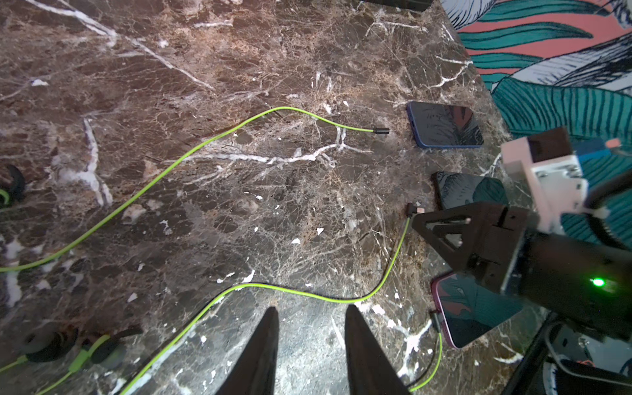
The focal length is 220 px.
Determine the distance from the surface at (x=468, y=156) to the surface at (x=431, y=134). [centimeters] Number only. 9.0
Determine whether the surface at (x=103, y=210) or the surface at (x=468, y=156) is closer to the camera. surface at (x=103, y=210)
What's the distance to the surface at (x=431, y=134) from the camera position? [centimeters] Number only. 33.4
